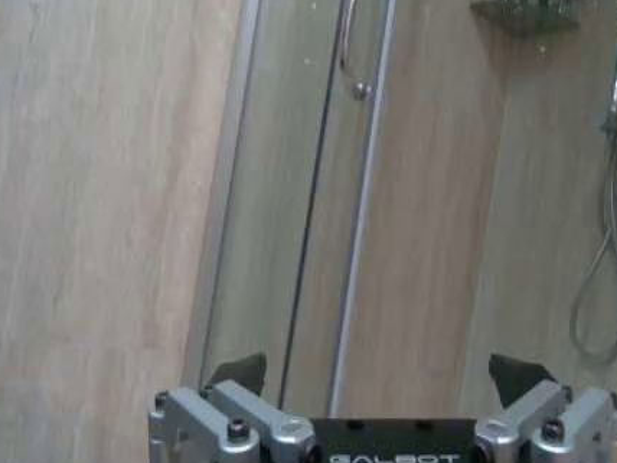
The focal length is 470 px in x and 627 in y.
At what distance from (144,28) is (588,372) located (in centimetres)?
114.0

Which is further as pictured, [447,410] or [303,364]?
[447,410]

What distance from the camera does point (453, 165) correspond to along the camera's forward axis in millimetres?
1334

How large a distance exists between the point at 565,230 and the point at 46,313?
3.903 ft

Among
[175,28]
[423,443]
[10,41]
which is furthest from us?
[175,28]

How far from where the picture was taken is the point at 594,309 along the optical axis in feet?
3.561

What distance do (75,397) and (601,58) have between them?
135.5cm

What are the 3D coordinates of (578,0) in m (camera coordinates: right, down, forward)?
(0.753, -0.482, 1.220)

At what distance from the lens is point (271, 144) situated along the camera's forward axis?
1051 mm

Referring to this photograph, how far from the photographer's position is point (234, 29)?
1019mm

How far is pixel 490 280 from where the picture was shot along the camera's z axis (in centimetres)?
135.4

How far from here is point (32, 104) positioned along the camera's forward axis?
34.63 inches

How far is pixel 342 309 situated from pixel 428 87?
786mm

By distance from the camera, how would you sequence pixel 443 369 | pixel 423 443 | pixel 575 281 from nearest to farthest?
pixel 423 443 < pixel 575 281 < pixel 443 369

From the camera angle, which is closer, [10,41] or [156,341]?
[10,41]

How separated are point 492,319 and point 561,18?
672 mm

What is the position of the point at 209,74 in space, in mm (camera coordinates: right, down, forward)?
(-204, -249, 1006)

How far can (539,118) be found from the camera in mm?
1293

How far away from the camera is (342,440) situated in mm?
140

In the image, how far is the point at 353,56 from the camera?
666 millimetres

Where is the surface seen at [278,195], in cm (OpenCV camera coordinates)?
(-6.2, -6.2, 106.7)

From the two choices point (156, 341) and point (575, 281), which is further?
point (575, 281)

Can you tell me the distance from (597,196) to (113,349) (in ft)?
3.748
